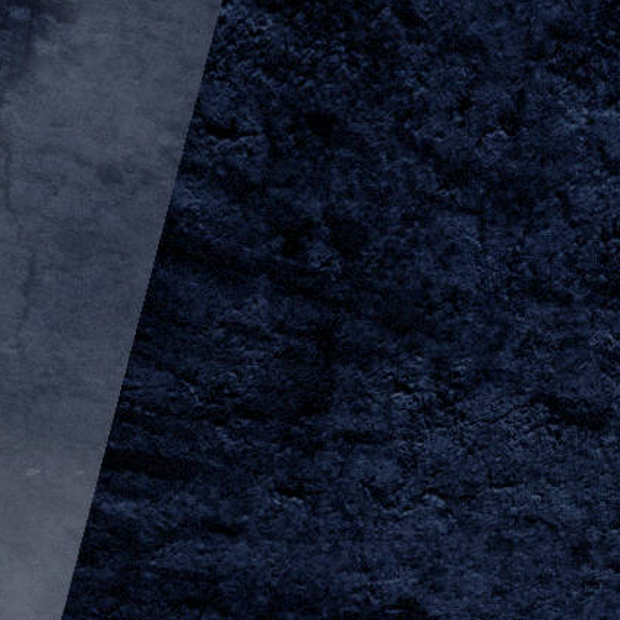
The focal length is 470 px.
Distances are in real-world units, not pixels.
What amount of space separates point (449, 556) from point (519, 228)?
0.99m

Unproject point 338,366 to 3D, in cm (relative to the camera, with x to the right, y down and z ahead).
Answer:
(8, 15, 126)

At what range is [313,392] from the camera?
128cm

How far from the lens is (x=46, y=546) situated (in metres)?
4.38

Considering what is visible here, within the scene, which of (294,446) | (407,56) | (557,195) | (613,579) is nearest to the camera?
(407,56)

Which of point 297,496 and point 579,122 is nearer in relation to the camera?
point 579,122

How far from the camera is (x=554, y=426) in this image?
52.0 inches

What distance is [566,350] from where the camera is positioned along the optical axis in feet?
4.12

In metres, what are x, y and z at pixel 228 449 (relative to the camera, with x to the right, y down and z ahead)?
(-0.22, 0.38, 1.32)

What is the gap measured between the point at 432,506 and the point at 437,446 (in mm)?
193

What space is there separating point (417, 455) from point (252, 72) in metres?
1.09

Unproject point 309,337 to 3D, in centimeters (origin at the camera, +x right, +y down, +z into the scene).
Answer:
(0, 7, 123)

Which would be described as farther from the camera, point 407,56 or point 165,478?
point 165,478

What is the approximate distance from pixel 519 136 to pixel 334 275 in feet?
1.87

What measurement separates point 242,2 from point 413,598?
5.57 feet

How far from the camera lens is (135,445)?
51.7 inches

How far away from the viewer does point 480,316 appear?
1.23m

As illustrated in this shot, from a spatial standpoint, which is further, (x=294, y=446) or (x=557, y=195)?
(x=294, y=446)

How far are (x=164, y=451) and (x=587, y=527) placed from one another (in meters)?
1.26

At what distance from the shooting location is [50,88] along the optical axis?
3343mm

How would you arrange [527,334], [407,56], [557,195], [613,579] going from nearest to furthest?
[407,56], [557,195], [527,334], [613,579]

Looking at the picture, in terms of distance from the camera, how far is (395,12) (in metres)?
1.02

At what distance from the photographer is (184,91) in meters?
3.35
